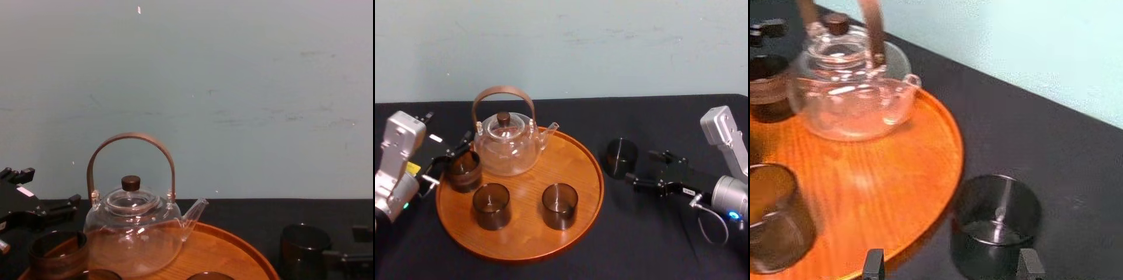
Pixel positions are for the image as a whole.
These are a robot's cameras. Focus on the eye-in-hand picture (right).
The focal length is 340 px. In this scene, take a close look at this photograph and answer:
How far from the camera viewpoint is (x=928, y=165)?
34.8cm

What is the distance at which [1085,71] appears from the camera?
40.0cm

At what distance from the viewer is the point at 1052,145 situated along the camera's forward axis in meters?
0.371

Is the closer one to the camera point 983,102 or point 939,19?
point 983,102

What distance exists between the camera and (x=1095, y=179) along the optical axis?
1.077 ft

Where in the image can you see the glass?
(993, 228)

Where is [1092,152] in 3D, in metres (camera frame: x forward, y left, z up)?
(0.359, -0.170, -0.014)

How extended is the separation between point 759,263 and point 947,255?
0.144 meters

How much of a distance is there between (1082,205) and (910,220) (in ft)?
0.524

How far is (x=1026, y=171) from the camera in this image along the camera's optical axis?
1.115 feet

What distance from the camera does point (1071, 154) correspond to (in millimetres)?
358

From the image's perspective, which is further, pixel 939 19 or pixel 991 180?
pixel 939 19

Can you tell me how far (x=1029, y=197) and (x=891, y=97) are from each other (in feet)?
0.572

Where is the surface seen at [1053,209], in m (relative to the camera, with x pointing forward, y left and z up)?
(0.301, -0.108, -0.064)

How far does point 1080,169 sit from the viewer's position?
34.0 cm

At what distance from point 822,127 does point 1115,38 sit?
329 millimetres

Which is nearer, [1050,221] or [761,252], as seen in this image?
[761,252]

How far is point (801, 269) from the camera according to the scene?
258mm
